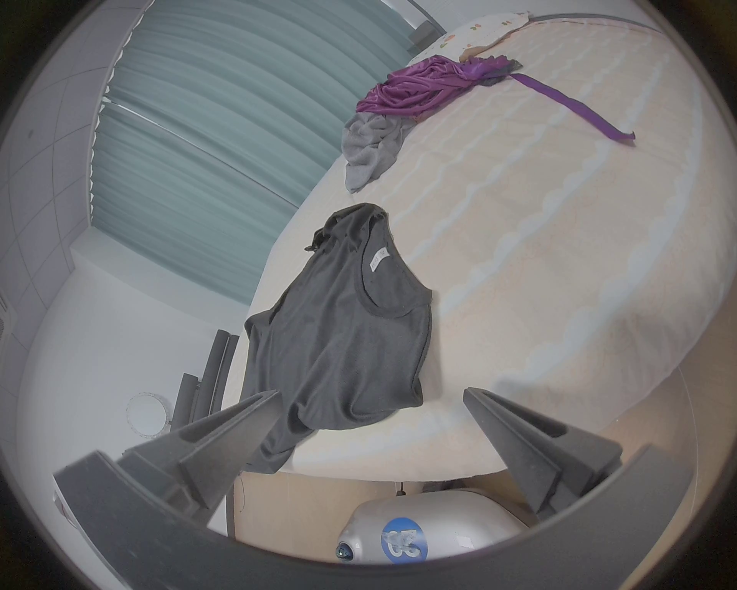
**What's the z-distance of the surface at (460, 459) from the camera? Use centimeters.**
Looks like 10.3 centimeters.

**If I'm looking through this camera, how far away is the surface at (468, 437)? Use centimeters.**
The surface at (468, 437) sits about 10.4 centimeters away.

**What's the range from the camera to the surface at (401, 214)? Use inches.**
Approximately 10.2 inches.

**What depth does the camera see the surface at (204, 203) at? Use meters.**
1.423 meters, roughly.

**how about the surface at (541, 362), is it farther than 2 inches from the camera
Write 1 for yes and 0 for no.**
1

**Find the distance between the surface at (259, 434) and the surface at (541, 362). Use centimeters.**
Straight line: 14.9 centimeters.

